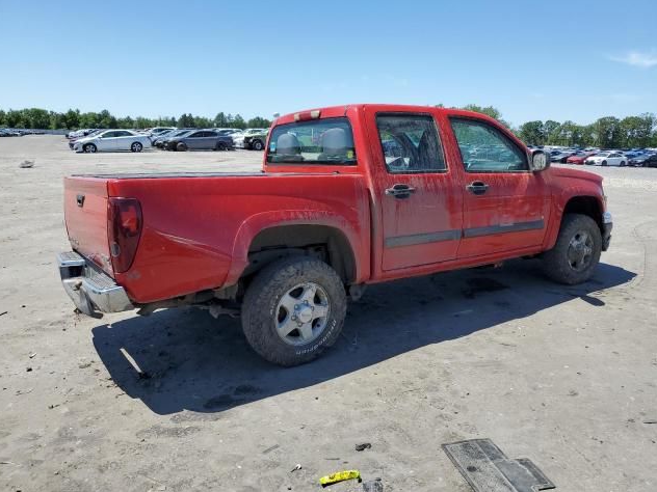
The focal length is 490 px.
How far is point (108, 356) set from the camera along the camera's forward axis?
148 inches

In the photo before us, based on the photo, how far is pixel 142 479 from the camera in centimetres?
241

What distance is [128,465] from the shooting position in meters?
2.51

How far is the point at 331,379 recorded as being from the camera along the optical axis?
135 inches

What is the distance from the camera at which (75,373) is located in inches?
137

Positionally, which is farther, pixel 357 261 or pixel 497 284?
pixel 497 284

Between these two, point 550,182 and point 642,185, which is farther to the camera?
point 642,185

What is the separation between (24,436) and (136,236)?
1.28m

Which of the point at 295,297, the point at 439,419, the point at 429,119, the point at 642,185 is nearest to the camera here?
the point at 439,419

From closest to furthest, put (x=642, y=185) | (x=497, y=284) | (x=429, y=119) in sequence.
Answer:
(x=429, y=119), (x=497, y=284), (x=642, y=185)

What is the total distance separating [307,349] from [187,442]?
3.75 feet

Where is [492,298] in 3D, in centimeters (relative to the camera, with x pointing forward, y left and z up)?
(516, -172, -55)

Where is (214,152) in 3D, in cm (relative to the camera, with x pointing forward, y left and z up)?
(3441, 800, 661)

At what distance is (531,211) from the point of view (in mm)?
4902

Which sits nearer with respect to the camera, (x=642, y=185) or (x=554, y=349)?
(x=554, y=349)

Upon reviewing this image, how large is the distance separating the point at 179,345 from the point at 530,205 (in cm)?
356

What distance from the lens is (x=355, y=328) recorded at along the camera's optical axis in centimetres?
435

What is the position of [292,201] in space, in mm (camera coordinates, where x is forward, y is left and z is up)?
(3386, 248, 306)

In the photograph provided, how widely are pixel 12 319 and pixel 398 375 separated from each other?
347 centimetres

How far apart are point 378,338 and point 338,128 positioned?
1806mm

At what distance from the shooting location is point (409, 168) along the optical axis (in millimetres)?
4070

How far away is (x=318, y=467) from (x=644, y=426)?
1936 mm

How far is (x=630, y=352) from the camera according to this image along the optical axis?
12.7 feet
